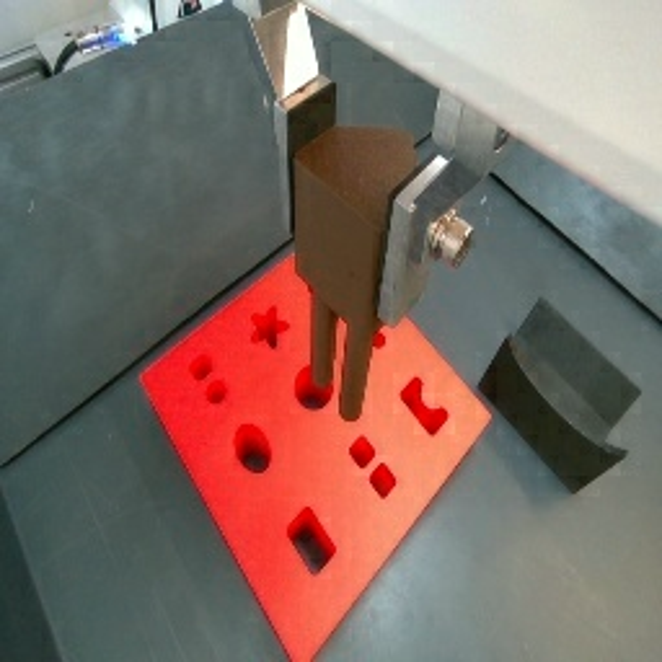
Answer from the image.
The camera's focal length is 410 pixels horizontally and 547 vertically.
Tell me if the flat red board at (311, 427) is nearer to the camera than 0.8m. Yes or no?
Yes.
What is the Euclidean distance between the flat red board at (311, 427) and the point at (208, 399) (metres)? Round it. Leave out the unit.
0.10
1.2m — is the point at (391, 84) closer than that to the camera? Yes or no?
Yes.
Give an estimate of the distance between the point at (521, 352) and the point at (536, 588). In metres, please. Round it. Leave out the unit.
0.19
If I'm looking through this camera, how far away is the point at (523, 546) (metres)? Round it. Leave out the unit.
0.37
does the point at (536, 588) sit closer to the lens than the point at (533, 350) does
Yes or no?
Yes.
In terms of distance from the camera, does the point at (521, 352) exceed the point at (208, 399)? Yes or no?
Yes.
